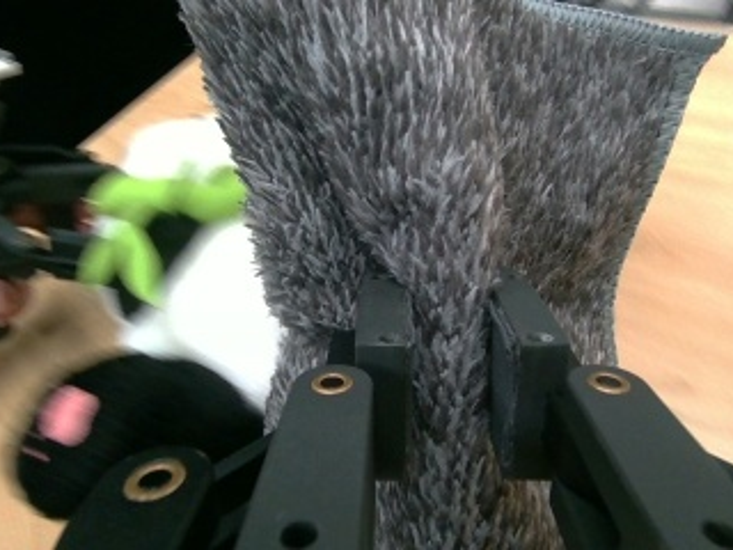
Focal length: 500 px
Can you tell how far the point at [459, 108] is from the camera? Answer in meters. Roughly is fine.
approx. 0.08 m
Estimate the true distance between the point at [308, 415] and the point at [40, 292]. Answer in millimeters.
approx. 406 mm
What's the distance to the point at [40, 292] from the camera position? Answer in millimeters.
approx. 391 mm
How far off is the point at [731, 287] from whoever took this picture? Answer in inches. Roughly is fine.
approx. 8 in
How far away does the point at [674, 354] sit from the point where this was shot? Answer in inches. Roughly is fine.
approx. 8 in
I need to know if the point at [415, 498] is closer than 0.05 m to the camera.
no
